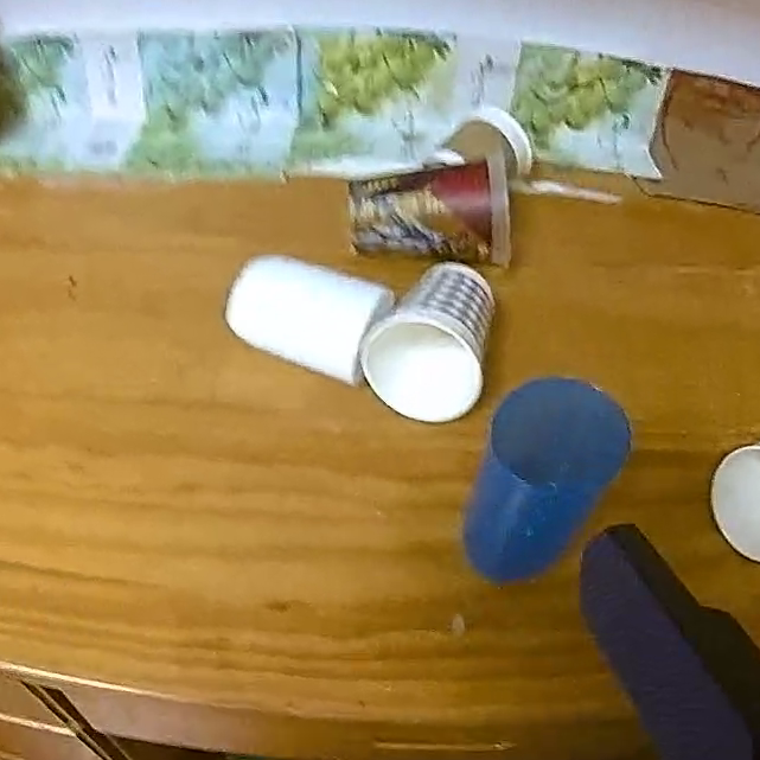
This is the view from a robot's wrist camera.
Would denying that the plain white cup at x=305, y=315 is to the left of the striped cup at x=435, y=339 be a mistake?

yes

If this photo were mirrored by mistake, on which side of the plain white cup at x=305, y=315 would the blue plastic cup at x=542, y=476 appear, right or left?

left

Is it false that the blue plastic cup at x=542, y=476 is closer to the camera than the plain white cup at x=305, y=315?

no

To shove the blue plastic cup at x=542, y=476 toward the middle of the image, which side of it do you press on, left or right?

right

